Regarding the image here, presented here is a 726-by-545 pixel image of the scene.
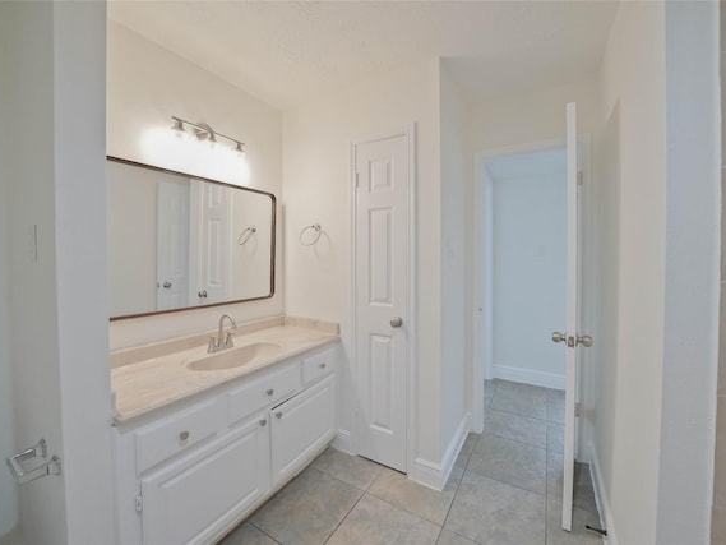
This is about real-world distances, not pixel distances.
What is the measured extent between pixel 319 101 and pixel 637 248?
2.05 meters

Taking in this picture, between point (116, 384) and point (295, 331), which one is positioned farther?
point (295, 331)

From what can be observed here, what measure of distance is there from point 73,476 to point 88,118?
109cm

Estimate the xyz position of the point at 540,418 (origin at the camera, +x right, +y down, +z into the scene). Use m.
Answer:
(1.49, 1.22, 2.48)

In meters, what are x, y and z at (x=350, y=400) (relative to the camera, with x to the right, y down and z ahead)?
(-0.08, 0.88, 2.06)

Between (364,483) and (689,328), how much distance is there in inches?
68.3

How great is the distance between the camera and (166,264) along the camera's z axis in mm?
1687

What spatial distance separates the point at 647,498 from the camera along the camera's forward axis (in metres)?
0.89

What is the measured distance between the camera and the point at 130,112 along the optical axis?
1.53 metres

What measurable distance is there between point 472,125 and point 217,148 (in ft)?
5.95

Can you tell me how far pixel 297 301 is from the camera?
2312 millimetres

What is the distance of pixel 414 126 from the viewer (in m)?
1.77

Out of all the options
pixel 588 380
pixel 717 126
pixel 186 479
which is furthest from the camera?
pixel 588 380

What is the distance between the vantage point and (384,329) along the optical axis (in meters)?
1.91

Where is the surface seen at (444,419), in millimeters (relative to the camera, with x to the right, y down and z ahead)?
(500, 893, 1811)

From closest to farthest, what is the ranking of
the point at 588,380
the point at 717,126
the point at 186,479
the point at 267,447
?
the point at 717,126 → the point at 186,479 → the point at 267,447 → the point at 588,380

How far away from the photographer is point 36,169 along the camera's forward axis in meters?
0.97

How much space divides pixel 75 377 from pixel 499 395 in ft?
10.3

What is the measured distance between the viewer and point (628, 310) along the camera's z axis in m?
1.17

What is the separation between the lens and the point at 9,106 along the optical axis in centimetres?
114

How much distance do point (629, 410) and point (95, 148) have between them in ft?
6.79

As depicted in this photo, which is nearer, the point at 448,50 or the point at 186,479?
the point at 186,479

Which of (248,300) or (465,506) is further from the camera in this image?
(248,300)
